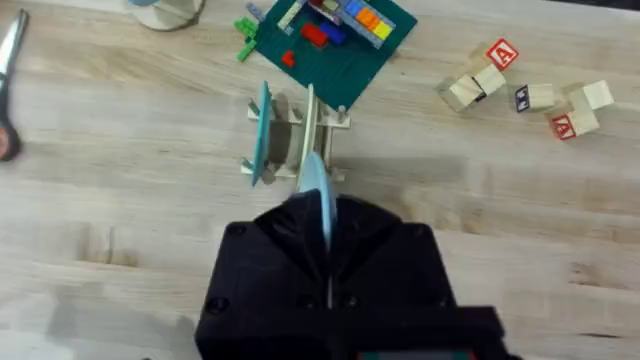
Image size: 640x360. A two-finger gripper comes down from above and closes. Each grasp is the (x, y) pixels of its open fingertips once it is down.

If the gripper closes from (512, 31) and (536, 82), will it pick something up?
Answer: No

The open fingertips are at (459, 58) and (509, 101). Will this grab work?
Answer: Yes

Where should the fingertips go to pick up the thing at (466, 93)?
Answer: [[464, 67], [497, 99]]

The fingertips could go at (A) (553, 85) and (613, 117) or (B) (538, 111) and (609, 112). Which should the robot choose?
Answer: A

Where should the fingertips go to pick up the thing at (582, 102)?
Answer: [[558, 141], [590, 82]]

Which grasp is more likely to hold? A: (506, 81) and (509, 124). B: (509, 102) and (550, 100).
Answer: B

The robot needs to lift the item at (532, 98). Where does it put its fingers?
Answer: [[523, 129], [533, 74]]

